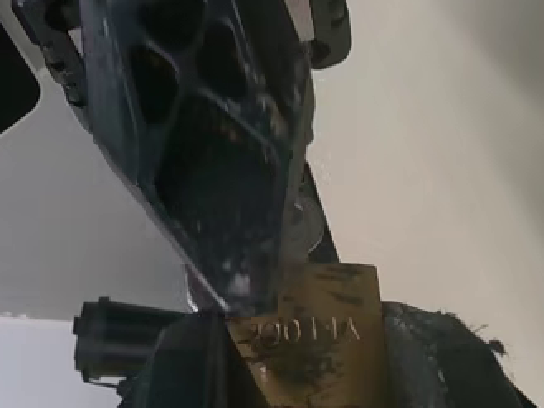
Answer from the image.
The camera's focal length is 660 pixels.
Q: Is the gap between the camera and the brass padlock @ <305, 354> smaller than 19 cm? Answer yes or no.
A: Yes.
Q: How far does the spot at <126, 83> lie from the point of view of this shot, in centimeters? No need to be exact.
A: 7
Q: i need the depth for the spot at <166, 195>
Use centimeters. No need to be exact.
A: 7
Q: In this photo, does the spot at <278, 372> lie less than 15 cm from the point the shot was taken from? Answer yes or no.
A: Yes.
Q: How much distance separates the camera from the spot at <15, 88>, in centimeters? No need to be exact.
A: 15
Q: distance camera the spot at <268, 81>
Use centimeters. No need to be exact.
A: 8
